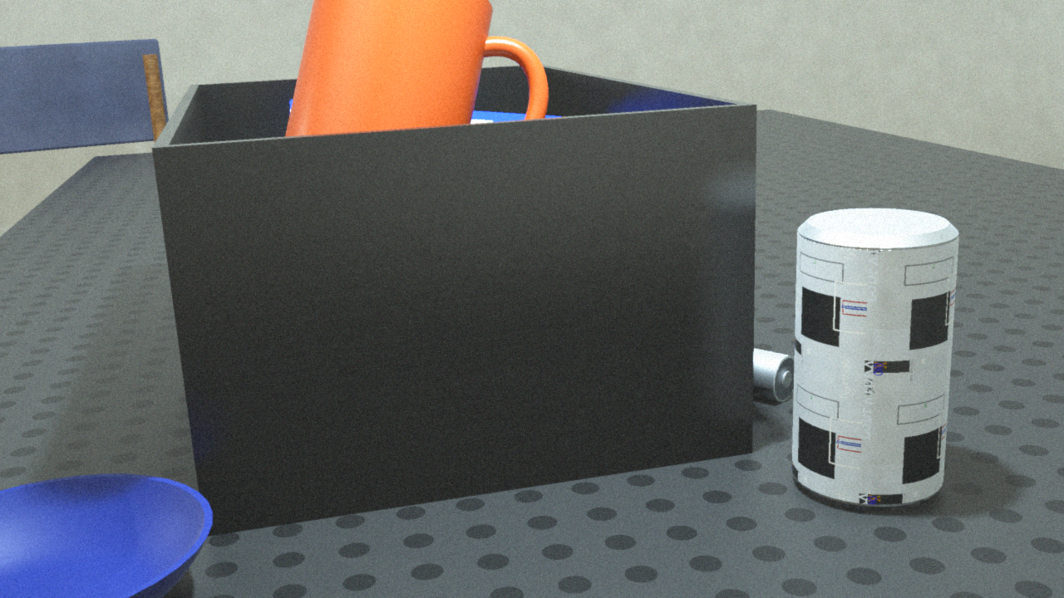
Compared with the can near (873, 355), the point at (9, 165) is farther from the lens by 2699 millimeters.
The camera is separated from the mug near (400, 66) by 508 millimeters.
From the lens, the point at (417, 274) is about 471 millimeters away.
